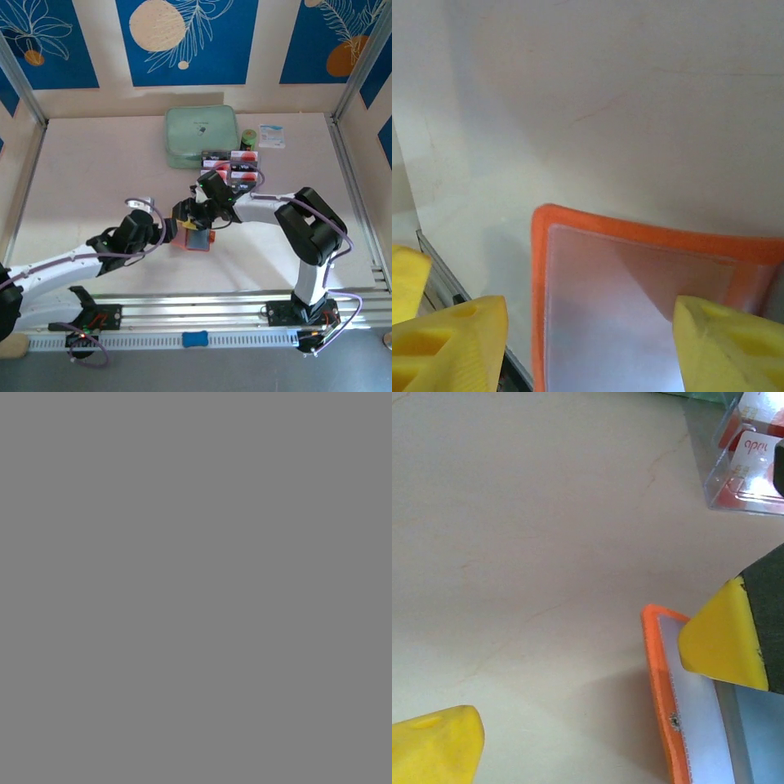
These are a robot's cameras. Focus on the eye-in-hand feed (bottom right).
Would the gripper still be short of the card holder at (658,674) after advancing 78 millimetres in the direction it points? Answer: Nope.
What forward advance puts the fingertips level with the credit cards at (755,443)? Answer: Approximately 0.183 metres.
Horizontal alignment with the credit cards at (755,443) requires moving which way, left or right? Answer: Right.
